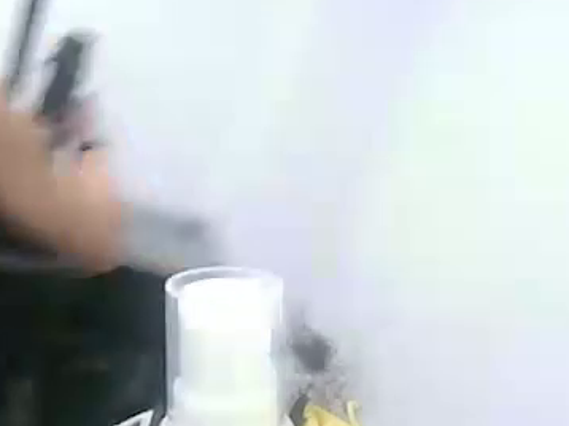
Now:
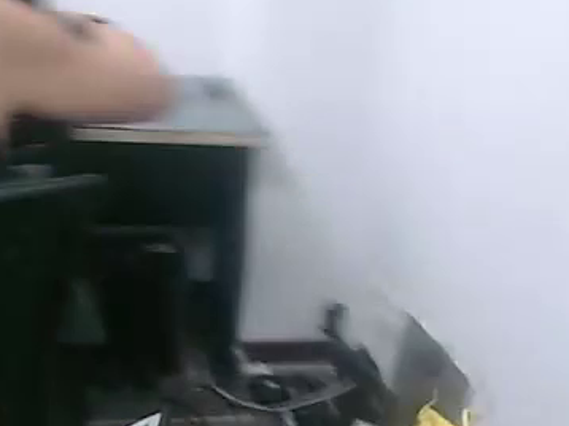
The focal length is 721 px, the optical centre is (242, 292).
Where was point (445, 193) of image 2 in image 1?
[375, 366]
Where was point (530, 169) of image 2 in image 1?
[451, 355]
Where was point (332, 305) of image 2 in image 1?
out of view
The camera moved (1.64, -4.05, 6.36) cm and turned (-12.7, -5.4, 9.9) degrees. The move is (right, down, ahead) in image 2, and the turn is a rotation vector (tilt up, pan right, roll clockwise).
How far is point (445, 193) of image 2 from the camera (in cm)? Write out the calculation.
Match in image 1: (375, 366)
Lens distortion: small
Corrected for the turn = (375, 366) rotated by (12.7, 5.4, -9.9) degrees = (445, 175)
Disparity in y = 175 − 193 = -18 px
Pixels from centre = 175 − 292 = -117 px
Depth = (focal length × move down − pixels from centre × move ahead) / disparity = (721 × (-4.05) − (-117) × 6.36) / (-18) = (-2920.05 − (-744.12)) / (-18) = -2175.93 / (-18) = 120.9 cm
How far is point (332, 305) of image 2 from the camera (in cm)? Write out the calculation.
Match in image 1: out of view, so can't triangulate
Depth ≈ 175.3 cm
